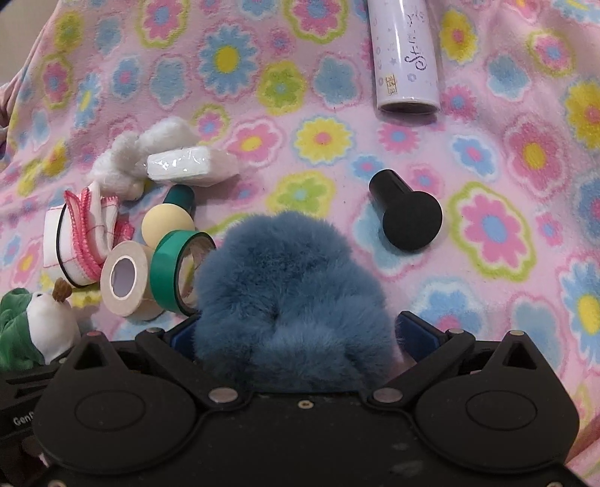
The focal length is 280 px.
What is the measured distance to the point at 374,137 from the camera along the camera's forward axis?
23.5cm

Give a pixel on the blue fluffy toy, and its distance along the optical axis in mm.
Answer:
[288, 296], 120 mm

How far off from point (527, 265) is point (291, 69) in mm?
272

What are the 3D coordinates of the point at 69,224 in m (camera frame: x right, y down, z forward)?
(-0.176, -0.016, 0.150)

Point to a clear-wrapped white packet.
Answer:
(180, 166)

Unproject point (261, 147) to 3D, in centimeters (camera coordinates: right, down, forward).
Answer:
(-4.3, -9.1, 24.4)

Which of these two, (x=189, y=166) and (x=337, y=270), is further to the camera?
(x=189, y=166)

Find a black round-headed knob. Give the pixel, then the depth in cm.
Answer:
(407, 215), 15.6 cm

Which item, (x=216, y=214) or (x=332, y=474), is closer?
(x=332, y=474)

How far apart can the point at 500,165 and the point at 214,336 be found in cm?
24.7

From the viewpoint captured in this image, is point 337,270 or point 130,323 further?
point 130,323

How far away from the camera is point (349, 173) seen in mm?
213

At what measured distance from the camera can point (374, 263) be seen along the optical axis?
0.17 metres

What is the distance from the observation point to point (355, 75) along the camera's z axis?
25.0 cm

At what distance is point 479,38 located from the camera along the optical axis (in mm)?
185

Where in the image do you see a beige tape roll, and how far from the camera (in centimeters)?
[125, 279], 14.9 centimeters

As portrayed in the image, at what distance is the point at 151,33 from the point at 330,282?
1.041 feet

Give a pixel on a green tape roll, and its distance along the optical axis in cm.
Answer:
(170, 271), 12.8 cm

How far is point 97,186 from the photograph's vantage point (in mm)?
179

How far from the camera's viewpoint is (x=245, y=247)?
0.13 metres

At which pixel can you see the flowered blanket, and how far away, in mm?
(322, 138), 241 mm

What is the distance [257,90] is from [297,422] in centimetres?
28.9

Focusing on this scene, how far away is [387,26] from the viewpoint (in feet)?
0.66
